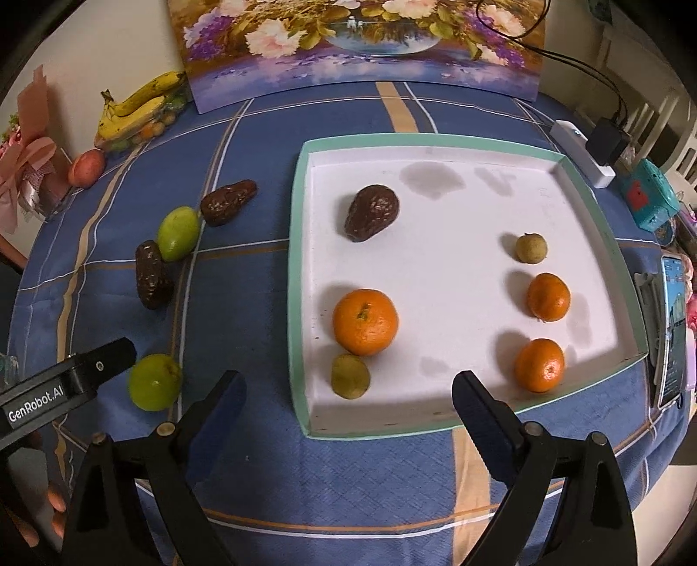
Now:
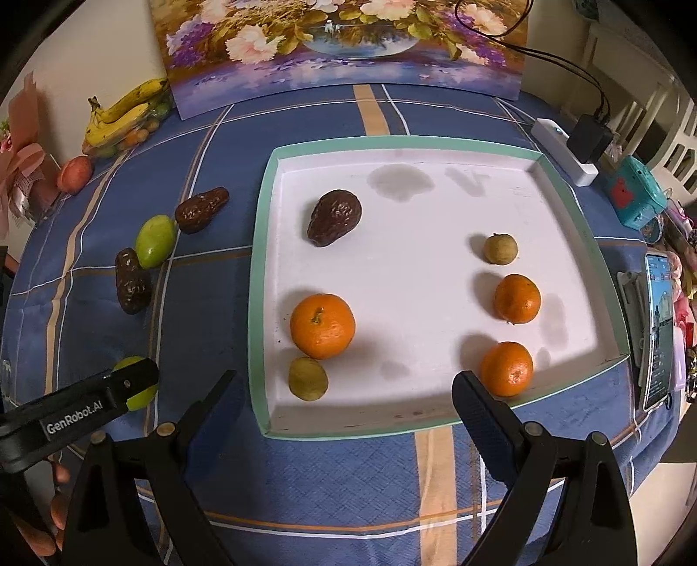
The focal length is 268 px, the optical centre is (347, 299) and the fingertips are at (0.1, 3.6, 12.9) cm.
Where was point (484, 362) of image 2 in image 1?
[519, 358]
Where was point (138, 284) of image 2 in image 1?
[161, 278]
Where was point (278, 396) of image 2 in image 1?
[316, 395]
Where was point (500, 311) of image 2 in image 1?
[533, 309]
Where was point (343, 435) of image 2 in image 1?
[382, 433]
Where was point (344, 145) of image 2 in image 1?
[375, 141]
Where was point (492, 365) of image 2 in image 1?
[528, 362]
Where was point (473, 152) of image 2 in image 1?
[500, 152]
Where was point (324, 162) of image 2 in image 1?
[356, 157]
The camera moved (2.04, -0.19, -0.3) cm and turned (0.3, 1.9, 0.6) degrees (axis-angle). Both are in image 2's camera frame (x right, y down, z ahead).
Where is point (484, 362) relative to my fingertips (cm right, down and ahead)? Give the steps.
Same point in image 1: (519, 358)
Lens distortion: too large to triangulate
Depth ≈ 15.0 cm
Right of the camera ≈ 8.6 cm
Down from the camera ≈ 4.0 cm
Offset = (right, down, depth) - fingertips = (8.6, 4.0, 15.0) - (0.1, 3.6, 12.9) = (8.5, 0.4, 2.1) cm
Is that point where the fingertips would close? no
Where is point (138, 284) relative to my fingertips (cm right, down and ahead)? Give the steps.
Same point in image 1: (161, 278)
Lens distortion: too large to triangulate
Depth ≈ 17.2 cm
Right of the camera ≈ -17.2 cm
Down from the camera ≈ -1.2 cm
Offset = (right, down, depth) - fingertips = (-17.2, -1.2, 17.2) - (0.1, 3.6, 12.9) = (-17.3, -4.8, 4.3) cm
Is that point where the fingertips would close? no
